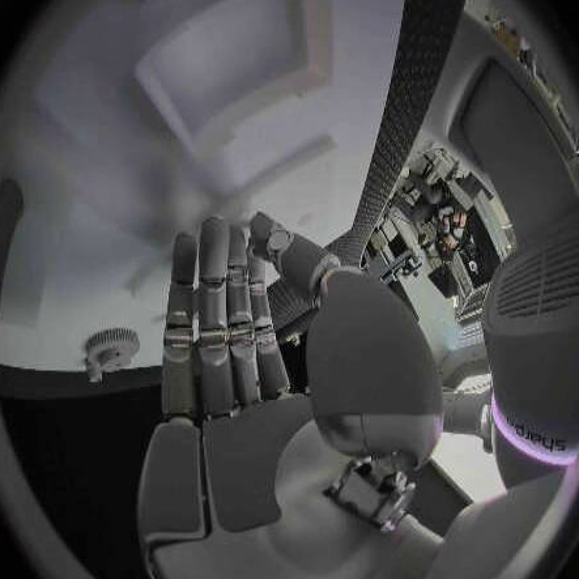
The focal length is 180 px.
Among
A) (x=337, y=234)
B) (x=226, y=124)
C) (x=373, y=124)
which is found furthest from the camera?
(x=337, y=234)

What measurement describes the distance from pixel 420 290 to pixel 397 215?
149.9cm

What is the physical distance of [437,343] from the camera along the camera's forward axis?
2.853 m

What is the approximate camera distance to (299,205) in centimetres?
14.4

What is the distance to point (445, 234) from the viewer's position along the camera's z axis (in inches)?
78.29

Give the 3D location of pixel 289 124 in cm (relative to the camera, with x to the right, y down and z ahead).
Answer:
(0.0, -7.4, 8.2)

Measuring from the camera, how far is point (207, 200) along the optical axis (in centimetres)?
9.5

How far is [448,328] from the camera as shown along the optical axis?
2679mm

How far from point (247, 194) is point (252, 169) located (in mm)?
14

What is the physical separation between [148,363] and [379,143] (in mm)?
390

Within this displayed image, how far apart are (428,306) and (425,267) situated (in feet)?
2.128

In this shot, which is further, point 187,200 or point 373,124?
point 373,124

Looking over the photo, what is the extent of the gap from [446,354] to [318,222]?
434.6 centimetres

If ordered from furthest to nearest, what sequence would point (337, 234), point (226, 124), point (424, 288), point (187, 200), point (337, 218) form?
point (424, 288) → point (337, 234) → point (337, 218) → point (187, 200) → point (226, 124)

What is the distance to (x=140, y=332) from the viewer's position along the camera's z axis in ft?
0.494

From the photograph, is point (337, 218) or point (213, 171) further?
point (337, 218)

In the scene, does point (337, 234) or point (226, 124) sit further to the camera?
point (337, 234)

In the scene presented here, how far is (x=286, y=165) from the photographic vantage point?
10.4cm

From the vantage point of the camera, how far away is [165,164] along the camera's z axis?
0.063m

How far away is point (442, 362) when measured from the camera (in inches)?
110.11

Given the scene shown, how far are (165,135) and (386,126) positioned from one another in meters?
0.167

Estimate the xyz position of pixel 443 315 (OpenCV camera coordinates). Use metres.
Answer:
(3.150, 0.412, 2.734)

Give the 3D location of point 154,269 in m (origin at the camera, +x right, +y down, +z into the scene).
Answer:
(-0.100, -0.012, 0.107)
